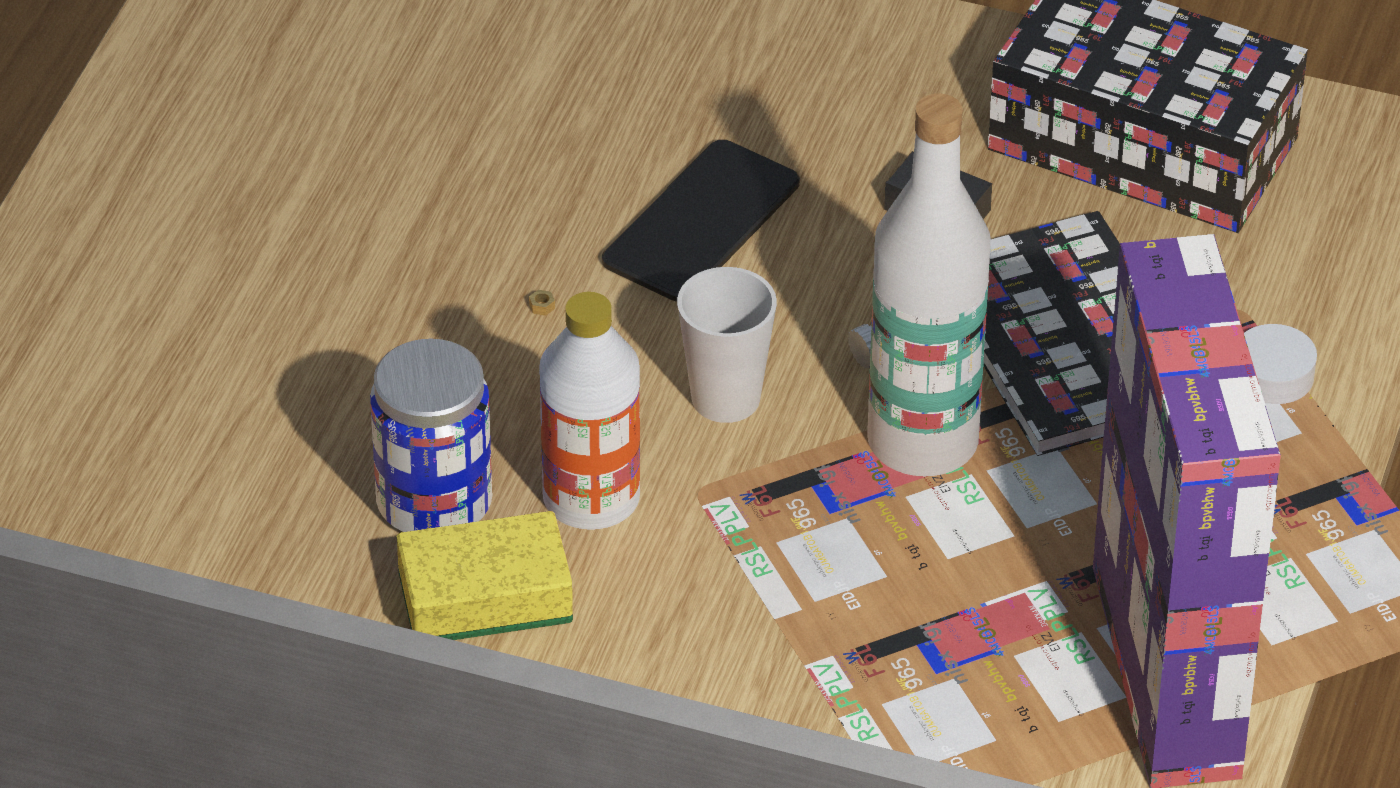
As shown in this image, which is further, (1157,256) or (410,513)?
(410,513)

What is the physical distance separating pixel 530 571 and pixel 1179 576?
46.1 centimetres

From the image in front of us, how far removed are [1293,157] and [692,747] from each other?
41.27 inches

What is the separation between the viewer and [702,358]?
3567 mm

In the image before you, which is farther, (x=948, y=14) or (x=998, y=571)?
(x=948, y=14)

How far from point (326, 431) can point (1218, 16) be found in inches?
68.24

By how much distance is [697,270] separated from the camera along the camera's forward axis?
3707mm

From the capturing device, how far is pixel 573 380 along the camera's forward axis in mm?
3454

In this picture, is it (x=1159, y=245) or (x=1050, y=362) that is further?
(x=1050, y=362)

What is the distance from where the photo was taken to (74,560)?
9.826ft

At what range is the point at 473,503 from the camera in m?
3.52

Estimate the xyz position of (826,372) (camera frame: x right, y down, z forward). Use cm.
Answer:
(8.7, -1.5, 364.8)

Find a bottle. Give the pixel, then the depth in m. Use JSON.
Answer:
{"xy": [590, 419], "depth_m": 3.468}

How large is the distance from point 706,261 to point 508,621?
14.46 inches

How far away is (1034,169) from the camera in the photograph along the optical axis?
3793mm

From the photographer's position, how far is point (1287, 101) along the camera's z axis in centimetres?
375.1

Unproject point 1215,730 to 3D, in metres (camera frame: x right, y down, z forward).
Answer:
(0.327, 0.213, 3.353)

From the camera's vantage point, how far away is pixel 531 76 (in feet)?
12.67
